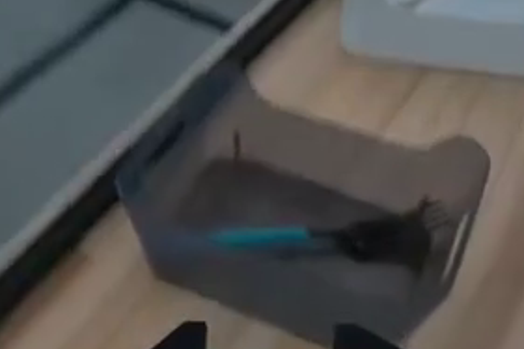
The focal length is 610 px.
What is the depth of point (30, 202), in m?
1.507
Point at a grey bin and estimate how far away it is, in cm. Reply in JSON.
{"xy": [239, 163], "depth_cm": 46.0}
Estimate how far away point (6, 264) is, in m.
0.389
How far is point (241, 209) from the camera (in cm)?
43.6
